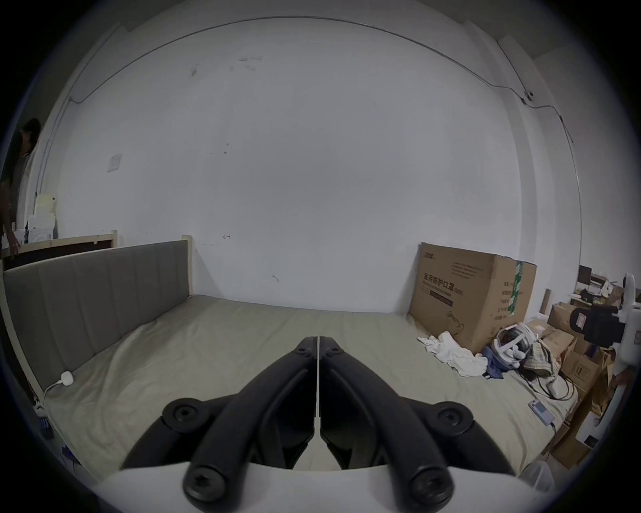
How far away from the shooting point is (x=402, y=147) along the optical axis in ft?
3.505

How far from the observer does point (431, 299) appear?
0.986m

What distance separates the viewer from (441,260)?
94.0 centimetres

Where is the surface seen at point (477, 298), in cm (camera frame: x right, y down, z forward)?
(68.9, 18.0, 63.7)

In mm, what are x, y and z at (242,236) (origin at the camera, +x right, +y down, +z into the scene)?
(-475, -123, 1086)

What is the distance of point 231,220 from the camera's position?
3.501ft

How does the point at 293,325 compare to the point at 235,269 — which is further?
the point at 235,269

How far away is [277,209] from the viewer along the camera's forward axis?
1.079 meters

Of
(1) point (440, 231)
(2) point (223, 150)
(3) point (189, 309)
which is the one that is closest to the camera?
(3) point (189, 309)

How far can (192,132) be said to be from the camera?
0.946 m

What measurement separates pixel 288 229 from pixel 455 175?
1.288 m

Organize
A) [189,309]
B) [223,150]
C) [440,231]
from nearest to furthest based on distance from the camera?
[189,309] → [223,150] → [440,231]

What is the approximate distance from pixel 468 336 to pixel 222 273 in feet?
4.595

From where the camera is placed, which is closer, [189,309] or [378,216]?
[189,309]

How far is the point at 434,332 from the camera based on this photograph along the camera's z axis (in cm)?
89.1

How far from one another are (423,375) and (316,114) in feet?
4.903

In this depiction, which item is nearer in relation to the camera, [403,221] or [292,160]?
[292,160]

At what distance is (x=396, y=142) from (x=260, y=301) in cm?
138.0

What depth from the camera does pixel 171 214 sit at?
40.08 inches

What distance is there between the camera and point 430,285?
1016mm

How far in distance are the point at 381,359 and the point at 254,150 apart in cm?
130.5

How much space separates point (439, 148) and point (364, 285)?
45.78 inches

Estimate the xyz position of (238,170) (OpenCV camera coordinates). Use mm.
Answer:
(-507, -536, 1025)
